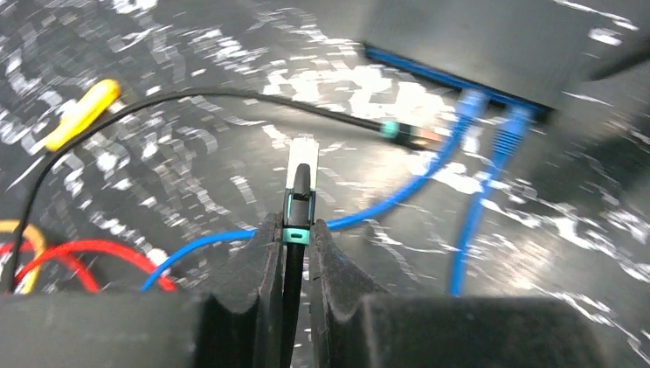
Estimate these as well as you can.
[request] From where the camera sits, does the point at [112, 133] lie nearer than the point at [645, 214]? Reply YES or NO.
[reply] NO
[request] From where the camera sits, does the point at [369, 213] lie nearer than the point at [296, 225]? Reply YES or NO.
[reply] NO
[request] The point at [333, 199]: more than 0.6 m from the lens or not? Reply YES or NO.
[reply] NO
